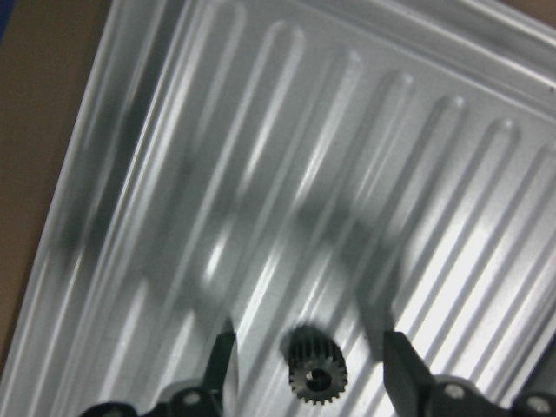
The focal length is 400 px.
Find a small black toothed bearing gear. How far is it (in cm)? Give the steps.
Position in the image: (315, 360)
Edge pixels: (289, 365), (345, 365)
Span in pixels = 345 - 289 = 56 px
Physical span ≈ 2.0 cm
Depth = focal length × physical span / span in pixels = 400 × 2.0 / 56 = 14.3 cm
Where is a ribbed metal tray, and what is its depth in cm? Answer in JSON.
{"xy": [334, 165], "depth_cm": 14.2}
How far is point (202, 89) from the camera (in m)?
0.136
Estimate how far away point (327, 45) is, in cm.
13.4
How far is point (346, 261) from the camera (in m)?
0.150
